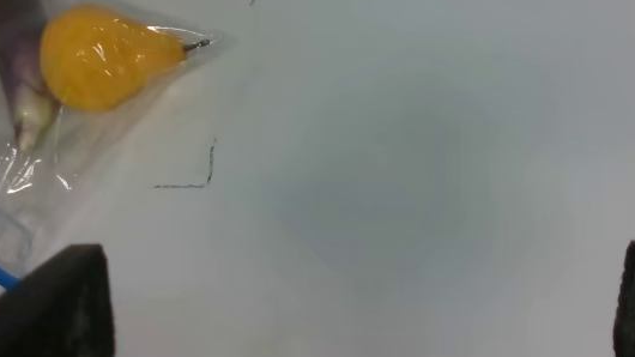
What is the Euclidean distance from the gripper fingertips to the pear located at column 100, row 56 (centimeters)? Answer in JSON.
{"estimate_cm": 41.1}
